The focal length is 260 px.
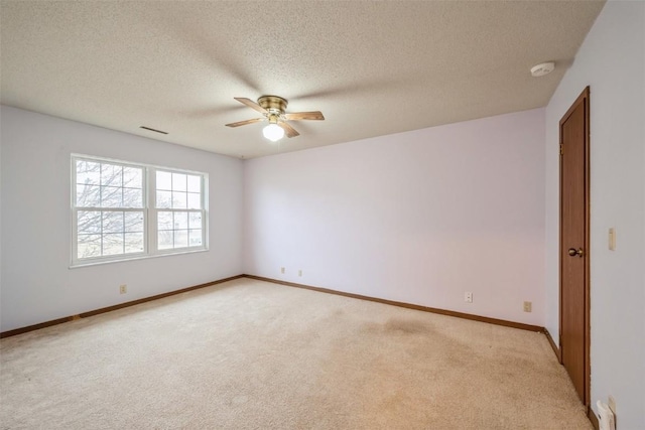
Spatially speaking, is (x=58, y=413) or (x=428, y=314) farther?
(x=428, y=314)

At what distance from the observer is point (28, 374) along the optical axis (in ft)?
6.97

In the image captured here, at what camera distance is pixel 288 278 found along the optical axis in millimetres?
4855

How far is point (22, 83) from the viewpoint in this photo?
2297 millimetres

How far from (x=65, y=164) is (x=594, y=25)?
5092mm

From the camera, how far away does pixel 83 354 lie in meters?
2.43

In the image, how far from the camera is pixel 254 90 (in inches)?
95.1

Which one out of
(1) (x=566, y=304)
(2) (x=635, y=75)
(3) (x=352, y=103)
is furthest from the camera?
(3) (x=352, y=103)

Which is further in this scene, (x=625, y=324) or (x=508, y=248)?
(x=508, y=248)

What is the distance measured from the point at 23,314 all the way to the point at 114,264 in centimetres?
94

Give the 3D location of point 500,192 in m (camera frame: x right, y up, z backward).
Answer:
(2.08, 0.26, -3.08)

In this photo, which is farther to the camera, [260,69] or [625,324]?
[260,69]

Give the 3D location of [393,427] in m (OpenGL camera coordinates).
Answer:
(0.43, -1.27, -1.58)

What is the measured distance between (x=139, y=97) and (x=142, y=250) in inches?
95.1

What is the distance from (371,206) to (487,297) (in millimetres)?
1860

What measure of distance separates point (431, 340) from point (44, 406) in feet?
10.2

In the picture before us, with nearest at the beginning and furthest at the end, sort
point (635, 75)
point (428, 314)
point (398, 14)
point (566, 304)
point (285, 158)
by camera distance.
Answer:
point (635, 75) → point (398, 14) → point (566, 304) → point (428, 314) → point (285, 158)

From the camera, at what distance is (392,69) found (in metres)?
2.10

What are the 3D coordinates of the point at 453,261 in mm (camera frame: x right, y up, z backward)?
(1667, -592, -3357)

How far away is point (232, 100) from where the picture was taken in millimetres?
2643

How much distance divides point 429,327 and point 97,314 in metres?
4.18

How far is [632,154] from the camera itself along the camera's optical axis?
1.20 metres

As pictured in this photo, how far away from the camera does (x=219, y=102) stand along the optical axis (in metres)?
2.69
